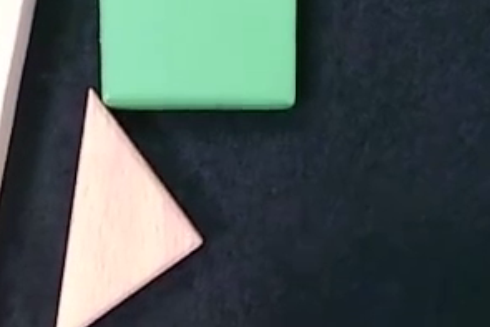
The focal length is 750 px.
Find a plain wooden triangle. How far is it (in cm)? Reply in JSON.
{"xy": [118, 224], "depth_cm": 14.3}
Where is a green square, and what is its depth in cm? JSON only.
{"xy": [198, 5], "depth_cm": 13.8}
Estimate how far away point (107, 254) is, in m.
0.143
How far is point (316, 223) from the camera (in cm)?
15.2
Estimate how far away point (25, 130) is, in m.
0.146
